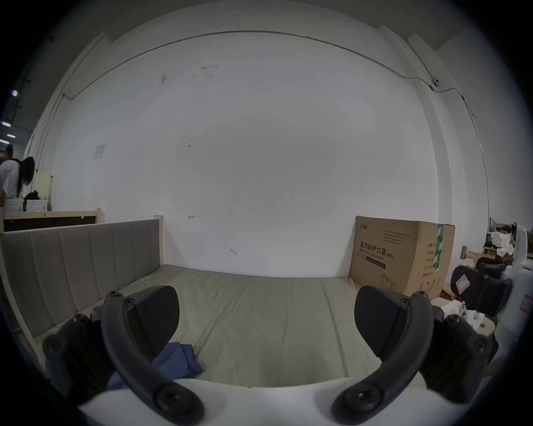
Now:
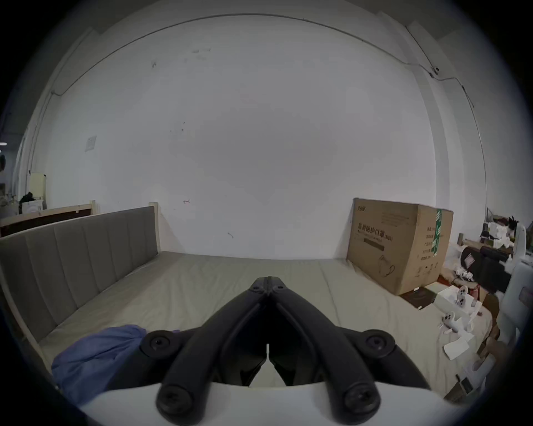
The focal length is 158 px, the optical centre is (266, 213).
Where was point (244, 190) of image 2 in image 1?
[247, 208]
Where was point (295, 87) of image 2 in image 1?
[299, 107]
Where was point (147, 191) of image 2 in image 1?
[152, 204]
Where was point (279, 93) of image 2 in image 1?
[283, 112]
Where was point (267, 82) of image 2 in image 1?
[272, 101]
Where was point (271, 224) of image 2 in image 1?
[274, 242]
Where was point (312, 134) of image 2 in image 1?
[315, 153]
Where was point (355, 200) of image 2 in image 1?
[357, 218]
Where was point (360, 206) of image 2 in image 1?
[362, 224]
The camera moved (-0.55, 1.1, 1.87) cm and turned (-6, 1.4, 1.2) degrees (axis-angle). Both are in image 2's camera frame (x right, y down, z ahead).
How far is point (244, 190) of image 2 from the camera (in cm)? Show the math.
In image 1: (247, 208)
Lens distortion: small
Without the rotation = (247, 208) rotated by (6, -1.4, -1.2) degrees = (243, 192)
Disparity in y = 192 - 190 = 2 px, too small to triangulate
Depth ≈ 105.0 cm
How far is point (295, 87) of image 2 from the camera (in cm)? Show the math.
In image 1: (299, 107)
Lens distortion: too large to triangulate
Depth ≈ 96.9 cm
